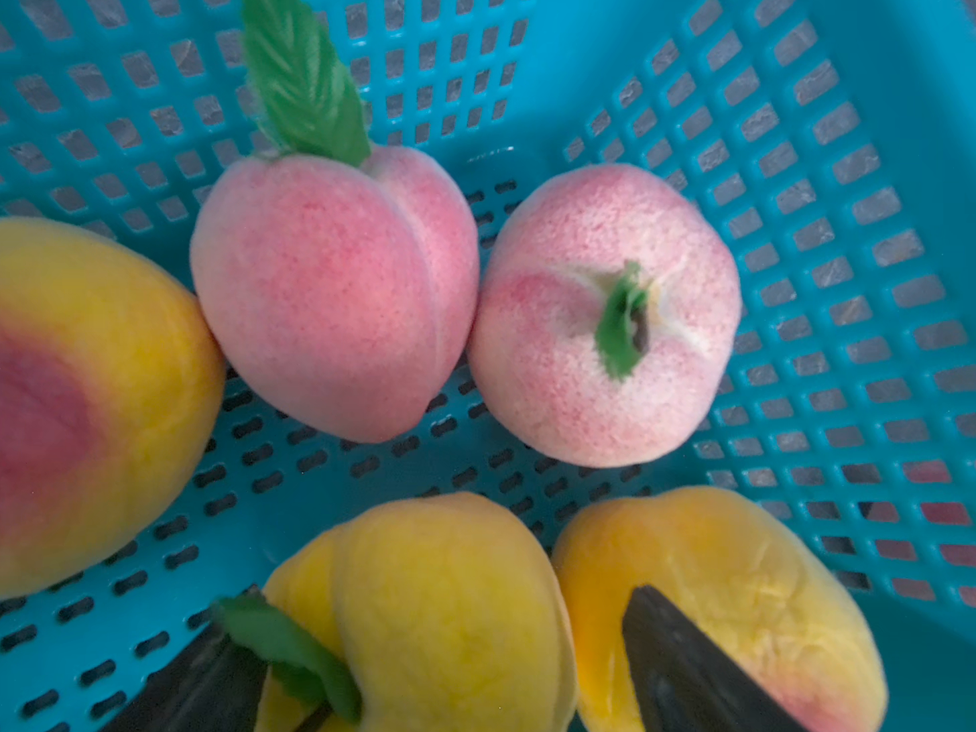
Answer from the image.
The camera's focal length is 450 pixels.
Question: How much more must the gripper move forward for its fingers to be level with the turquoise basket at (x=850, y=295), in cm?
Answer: I'd say 4.6 cm.

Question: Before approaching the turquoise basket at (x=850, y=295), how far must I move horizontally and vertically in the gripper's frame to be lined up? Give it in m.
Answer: It's 0.104 m to the right and 0.048 m up.

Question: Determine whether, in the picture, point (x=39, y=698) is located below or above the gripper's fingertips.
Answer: Point (x=39, y=698) appears below the gripper's fingertips in the picture.

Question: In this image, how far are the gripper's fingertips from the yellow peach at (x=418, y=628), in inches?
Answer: Something like 0.5 in.

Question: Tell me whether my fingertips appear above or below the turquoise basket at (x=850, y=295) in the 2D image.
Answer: In the 2D image, the fingertips are below the turquoise basket at (x=850, y=295).

